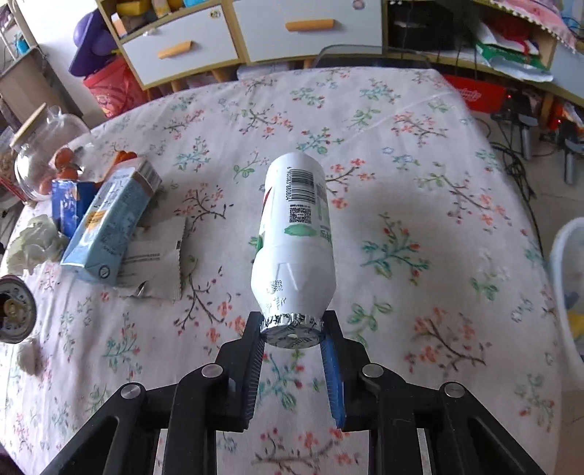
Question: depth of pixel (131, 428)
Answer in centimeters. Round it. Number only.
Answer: 5

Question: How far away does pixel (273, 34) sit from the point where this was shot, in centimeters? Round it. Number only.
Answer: 47

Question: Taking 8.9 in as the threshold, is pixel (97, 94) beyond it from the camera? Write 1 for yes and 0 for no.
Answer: 1

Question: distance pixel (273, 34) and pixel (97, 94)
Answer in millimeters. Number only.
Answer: 611

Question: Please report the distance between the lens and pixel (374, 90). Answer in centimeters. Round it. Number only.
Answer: 23

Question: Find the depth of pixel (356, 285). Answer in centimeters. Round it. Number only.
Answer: 15

